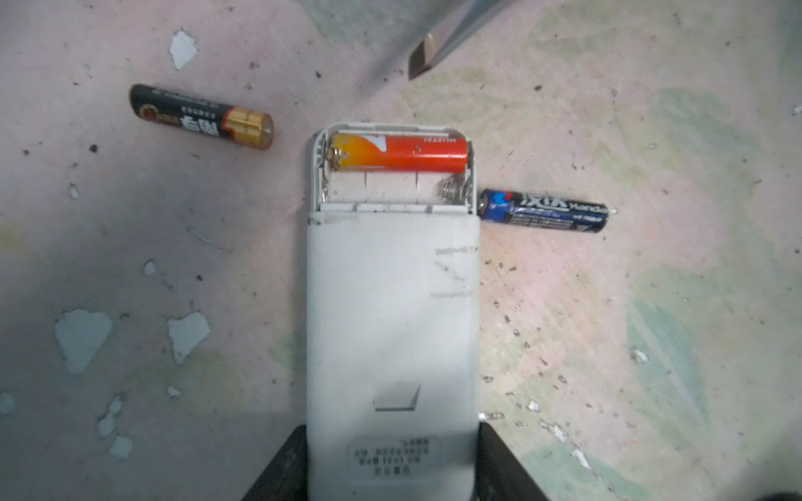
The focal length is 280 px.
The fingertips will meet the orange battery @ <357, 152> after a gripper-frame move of 0.4 inches left, 3.1 inches up and 1.6 inches forward.
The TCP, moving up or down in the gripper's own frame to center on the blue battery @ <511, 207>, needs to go 2.5 inches up.
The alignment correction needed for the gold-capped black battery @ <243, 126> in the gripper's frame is 1.8 inches left and 3.4 inches up.
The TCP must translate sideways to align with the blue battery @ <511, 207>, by 1.6 inches right.
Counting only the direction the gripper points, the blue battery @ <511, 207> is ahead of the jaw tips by 1.2 inches.
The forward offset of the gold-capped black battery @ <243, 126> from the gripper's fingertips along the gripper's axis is 1.6 inches.
